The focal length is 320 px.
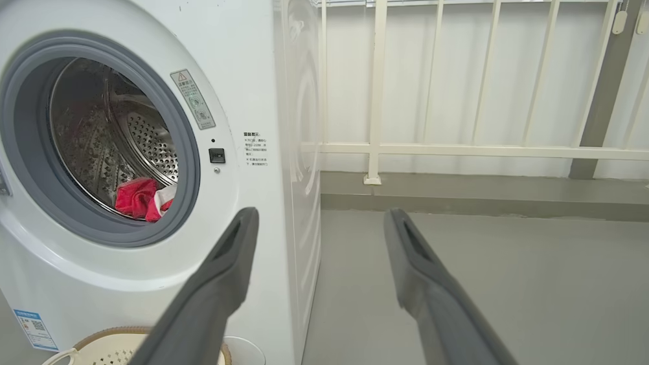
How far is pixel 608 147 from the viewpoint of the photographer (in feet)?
4.541

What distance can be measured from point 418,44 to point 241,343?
1.321 meters

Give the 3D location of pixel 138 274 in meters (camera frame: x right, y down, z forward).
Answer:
(-0.339, 0.168, 0.554)

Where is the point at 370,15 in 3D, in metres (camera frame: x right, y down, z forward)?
(0.188, -0.701, 1.357)

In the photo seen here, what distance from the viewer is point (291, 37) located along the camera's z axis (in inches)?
18.52

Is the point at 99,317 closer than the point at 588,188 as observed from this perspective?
Yes

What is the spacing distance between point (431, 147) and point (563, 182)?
0.618m

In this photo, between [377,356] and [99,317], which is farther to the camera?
[377,356]

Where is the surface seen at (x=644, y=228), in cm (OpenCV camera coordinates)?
(119.1, 17.0, 118.1)

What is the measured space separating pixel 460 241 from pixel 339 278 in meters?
0.480

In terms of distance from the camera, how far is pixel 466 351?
0.062 m

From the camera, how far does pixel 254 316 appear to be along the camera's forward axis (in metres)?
0.541

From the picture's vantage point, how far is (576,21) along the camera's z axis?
122.4cm

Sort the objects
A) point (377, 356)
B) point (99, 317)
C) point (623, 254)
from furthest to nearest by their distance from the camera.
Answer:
point (623, 254), point (377, 356), point (99, 317)

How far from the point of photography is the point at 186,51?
0.399 m

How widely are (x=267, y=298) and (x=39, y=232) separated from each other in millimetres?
439

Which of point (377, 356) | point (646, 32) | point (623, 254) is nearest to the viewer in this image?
point (377, 356)

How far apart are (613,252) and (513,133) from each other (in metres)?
0.589

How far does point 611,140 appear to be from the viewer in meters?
1.374

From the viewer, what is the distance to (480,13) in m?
1.300

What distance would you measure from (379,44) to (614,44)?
0.897 meters

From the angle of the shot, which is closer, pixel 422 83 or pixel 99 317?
pixel 99 317

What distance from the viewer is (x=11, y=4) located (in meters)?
0.404
